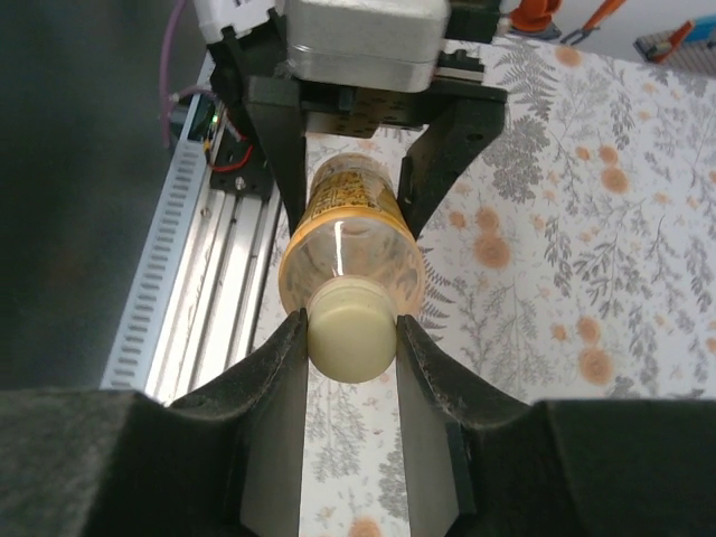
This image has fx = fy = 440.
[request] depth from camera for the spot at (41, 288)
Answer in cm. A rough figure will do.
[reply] 44
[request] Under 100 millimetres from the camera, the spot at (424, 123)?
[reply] no
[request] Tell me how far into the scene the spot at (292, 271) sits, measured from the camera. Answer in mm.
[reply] 173
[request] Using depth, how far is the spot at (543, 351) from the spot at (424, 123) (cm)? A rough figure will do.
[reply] 37
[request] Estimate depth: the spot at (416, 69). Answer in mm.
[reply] 125
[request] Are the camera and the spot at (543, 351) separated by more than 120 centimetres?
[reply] no
